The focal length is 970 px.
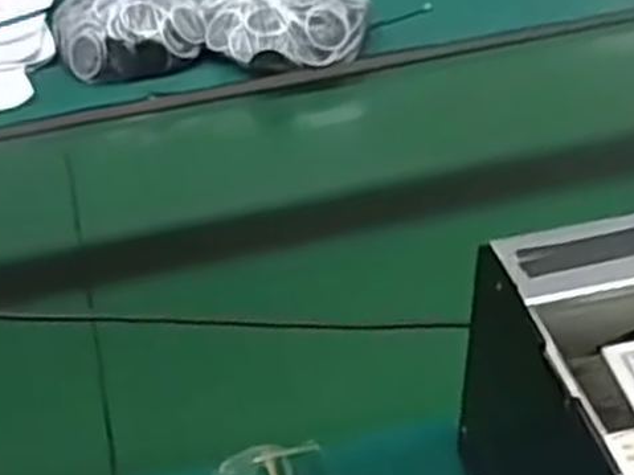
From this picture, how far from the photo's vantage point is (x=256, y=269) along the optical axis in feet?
2.199

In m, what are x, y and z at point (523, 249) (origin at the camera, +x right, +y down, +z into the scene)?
(0.080, 0.005, 0.383)

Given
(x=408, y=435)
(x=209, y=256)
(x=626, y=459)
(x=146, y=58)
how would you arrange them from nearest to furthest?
(x=626, y=459) < (x=408, y=435) < (x=209, y=256) < (x=146, y=58)

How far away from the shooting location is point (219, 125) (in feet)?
2.804

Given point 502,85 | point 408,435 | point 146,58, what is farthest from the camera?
point 502,85

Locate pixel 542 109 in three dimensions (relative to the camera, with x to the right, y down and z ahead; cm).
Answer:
(20.8, -11.9, 92.2)

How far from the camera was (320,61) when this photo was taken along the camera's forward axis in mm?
819

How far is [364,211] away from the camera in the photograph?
753 millimetres

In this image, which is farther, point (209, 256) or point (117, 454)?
point (209, 256)

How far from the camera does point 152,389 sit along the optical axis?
551mm

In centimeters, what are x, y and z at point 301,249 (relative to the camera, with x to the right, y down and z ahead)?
(-1.2, 0.9, 70.2)

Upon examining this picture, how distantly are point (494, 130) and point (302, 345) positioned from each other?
43.7 centimetres

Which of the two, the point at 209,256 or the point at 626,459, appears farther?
the point at 209,256

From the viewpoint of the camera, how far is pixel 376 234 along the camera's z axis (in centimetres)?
72.1

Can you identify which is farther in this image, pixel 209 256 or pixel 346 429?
pixel 209 256

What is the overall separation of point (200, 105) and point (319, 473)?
1.452ft

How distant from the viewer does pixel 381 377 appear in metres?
0.533

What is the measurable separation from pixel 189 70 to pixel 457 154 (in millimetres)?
261

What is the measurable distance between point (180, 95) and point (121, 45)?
65mm

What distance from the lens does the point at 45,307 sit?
1.999ft

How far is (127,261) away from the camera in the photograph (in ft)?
2.187

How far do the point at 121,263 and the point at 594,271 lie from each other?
37.3 centimetres

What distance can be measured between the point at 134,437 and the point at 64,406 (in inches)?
1.94
